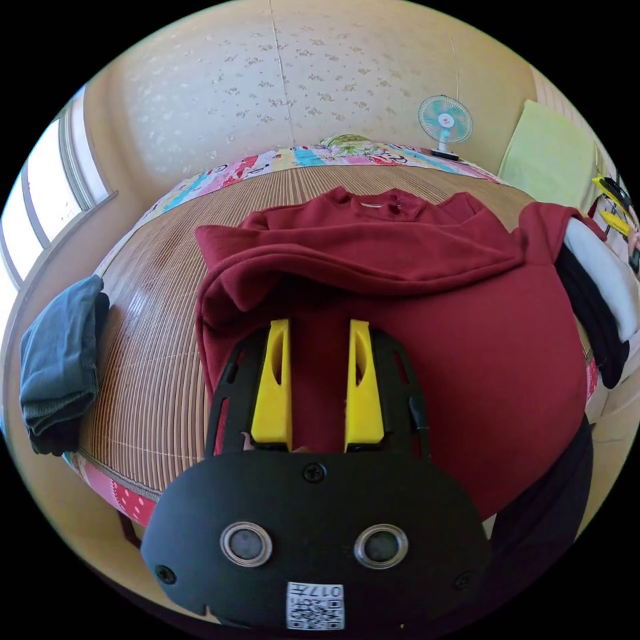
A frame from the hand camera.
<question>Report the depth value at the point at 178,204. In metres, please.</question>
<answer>0.610</answer>
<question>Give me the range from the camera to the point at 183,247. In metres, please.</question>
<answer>0.330</answer>
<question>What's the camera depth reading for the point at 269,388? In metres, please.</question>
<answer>0.078</answer>
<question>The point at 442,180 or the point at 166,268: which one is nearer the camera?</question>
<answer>point at 166,268</answer>
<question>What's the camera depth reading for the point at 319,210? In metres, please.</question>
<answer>0.301</answer>
